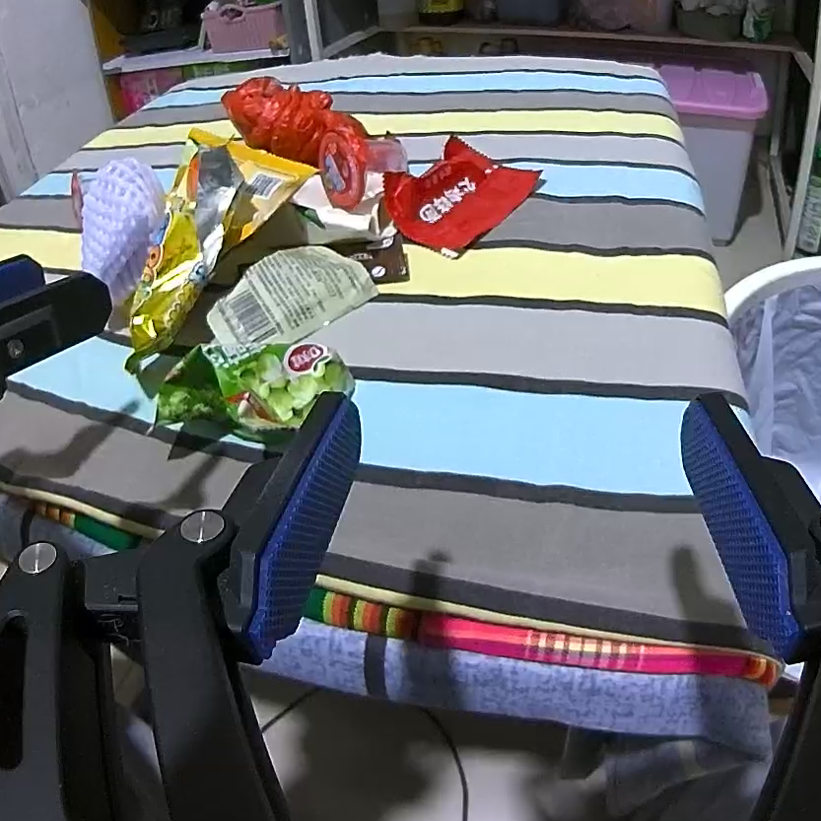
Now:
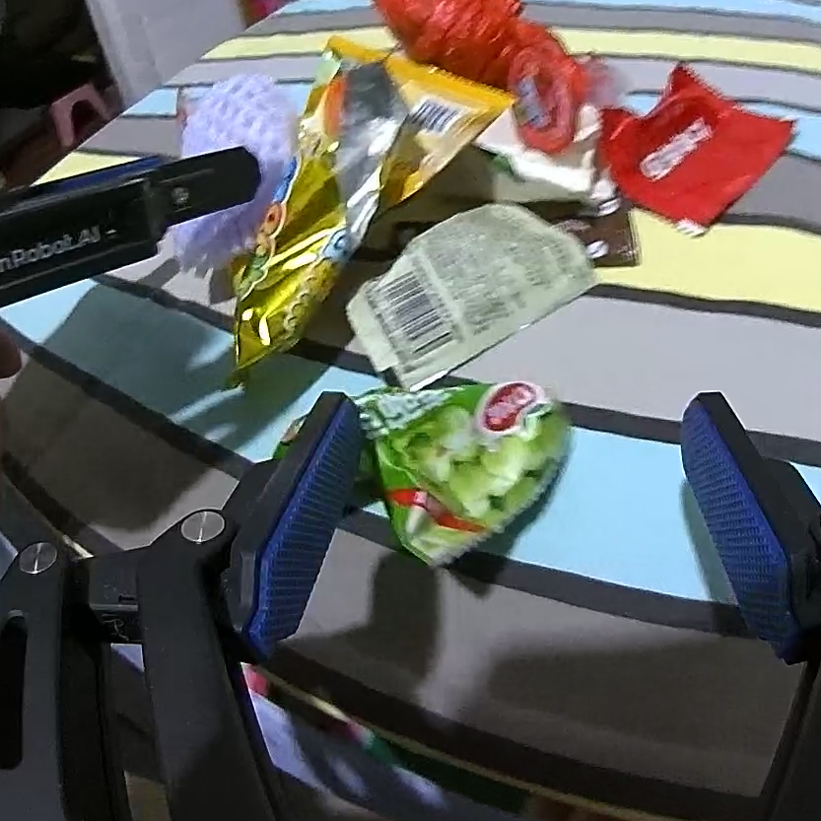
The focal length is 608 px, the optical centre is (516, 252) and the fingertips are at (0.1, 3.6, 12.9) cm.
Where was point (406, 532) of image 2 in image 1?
[238, 416]
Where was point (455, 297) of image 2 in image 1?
[278, 305]
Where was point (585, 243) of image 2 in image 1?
[369, 268]
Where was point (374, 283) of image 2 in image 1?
[223, 299]
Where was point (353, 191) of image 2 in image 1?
[206, 236]
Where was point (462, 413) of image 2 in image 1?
[275, 358]
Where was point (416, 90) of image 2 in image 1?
[251, 167]
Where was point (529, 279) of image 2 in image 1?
[328, 292]
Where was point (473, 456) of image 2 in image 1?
[282, 386]
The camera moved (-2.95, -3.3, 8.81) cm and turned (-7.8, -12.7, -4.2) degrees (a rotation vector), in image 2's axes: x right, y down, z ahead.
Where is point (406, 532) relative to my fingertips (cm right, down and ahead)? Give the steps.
Same point in image 1: (238, 416)
Lens distortion: large, but it has little effect on this depth
With the camera's turn undone = (238, 416) rotated by (7.8, 12.7, 4.2) degrees = (386, 307)
Disparity in y = 307 - 532 = -225 px
Pixels from centre = 307 - 252 = 55 px
Depth = (focal length * move down - pixels from centre * move ahead) / disparity = (608 * (-3.3) - 55 * 8.81) / (-225) = (-2006.4 - 484.55) / (-225) = -2490.95 / (-225) = 11.1 cm
Right of the camera: about -2.2 cm
Down from the camera: about 5.6 cm
Offset = (right, down, depth) - fingertips = (-2.2, 5.6, 11.1) - (0.1, 3.6, 12.9) = (-2.3, 2.0, -1.8) cm
Between the fingers? maybe
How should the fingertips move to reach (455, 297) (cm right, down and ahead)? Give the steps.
Same point in image 1: (278, 305)
Lens distortion: small
With the camera's turn undone = (278, 305) rotated by (7.8, 12.7, 4.2) degrees = (423, 209)
Disparity in y = 209 - 297 = -88 px
Pixels from centre = 209 - 252 = -43 px
Depth = (focal length * move down - pixels from centre * move ahead) / disparity = (608 * (-3.3) - (-43) * 8.81) / (-88) = (-2006.4 - (-378.83)) / (-88) = -1627.57 / (-88) = 18.5 cm
Right of the camera = (x - centre x) * depth / focal length = (455 - 516) * 18.5 / 608 = -1.9 cm
Down from the camera = (y - centre y) * depth / focal length = (297 - 252) * 18.5 / 608 = 1.4 cm
Offset = (right, down, depth) - fingertips = (-1.9, 1.4, 18.5) - (0.1, 3.6, 12.9) = (-2.0, -2.2, 5.6) cm
Between the fingers? no
